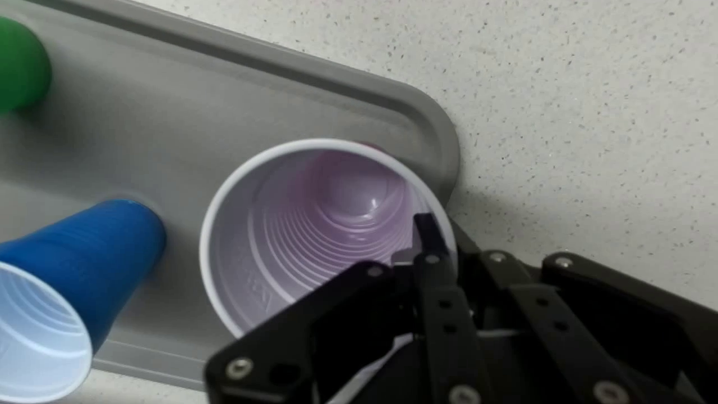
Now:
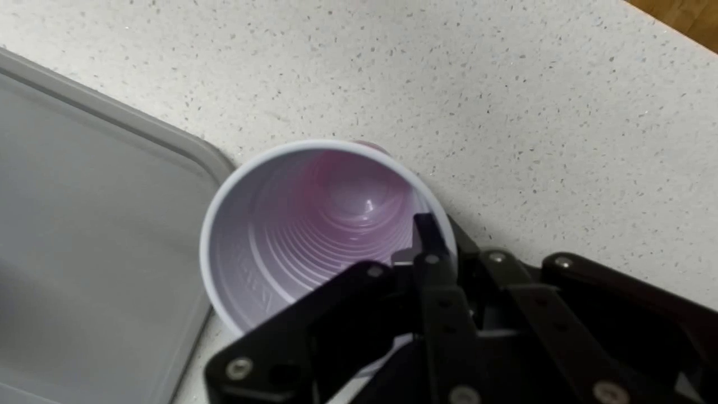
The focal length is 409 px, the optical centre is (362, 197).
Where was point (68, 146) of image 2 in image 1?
[274, 118]
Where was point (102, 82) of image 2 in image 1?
[303, 45]
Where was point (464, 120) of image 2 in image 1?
[684, 18]
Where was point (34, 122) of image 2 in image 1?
[240, 99]
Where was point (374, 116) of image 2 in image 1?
[586, 31]
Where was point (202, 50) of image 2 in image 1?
out of view
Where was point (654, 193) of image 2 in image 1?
out of view
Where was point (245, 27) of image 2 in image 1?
out of view
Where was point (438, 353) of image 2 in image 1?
on the gripper
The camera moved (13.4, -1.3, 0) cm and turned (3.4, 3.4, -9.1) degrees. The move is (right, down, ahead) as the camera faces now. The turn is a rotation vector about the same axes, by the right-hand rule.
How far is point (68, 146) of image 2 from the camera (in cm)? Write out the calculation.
Same point in image 1: (274, 118)
Lens distortion: small
Corrected for the turn = (274, 118) rotated by (-3.4, -3.4, 9.1) degrees = (261, 127)
Disparity in x = 261 - 68 = 193 px
Pixels from centre = 261 - 362 = -101 px
Depth = (focal length * move right - pixels from centre * move ahead) / disparity = (409 * 13.4 - (-101) * 0) / 193 = (5480.6 - 0) / 193 = 5480.6 / 193 = 28.4 cm
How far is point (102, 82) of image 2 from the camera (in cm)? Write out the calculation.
Same point in image 1: (303, 45)
Lens distortion: small
Corrected for the turn = (303, 45) rotated by (-3.4, -3.4, 9.1) degrees = (302, 62)
Disparity in x = 302 - 102 = 200 px
Pixels from centre = 302 - 362 = -60 px
Depth = (focal length * move right - pixels from centre * move ahead) / disparity = (409 * 13.4 - (-60) * 0) / 200 = (5480.6 - 0) / 200 = 5480.6 / 200 = 27.4 cm
